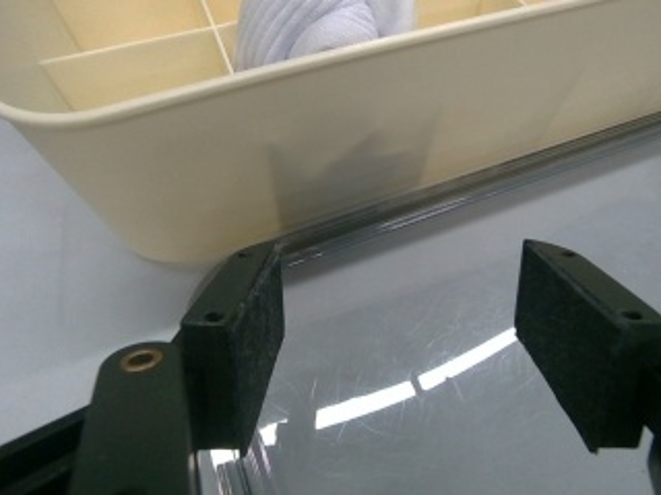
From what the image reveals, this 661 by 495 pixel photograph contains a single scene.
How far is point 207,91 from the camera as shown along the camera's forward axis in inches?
4.12

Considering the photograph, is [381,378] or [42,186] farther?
[42,186]

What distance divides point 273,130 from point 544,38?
3.36 inches

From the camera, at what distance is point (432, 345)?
0.149 metres

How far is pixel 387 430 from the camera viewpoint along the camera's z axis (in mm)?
135

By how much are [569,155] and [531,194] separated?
0.097 ft

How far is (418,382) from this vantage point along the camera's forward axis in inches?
5.60

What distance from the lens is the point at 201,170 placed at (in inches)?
4.92

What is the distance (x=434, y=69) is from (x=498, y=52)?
0.84 inches

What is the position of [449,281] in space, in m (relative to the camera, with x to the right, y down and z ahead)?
(0.043, 0.012, 0.161)

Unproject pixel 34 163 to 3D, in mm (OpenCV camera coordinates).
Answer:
(-123, -35, 193)

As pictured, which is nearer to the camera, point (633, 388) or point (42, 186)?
point (633, 388)

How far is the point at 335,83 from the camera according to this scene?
11.6 cm

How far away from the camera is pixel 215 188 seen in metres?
0.133

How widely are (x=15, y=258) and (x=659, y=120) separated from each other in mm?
278

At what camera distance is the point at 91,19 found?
0.201m

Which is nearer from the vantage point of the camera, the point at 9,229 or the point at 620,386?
the point at 620,386

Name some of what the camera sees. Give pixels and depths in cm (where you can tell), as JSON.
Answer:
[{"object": "white rolled sock", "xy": [317, 25], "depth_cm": 14.1}, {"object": "cream divided tray", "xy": [331, 133], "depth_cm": 13.1}, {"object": "clear lid", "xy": [577, 186]}]
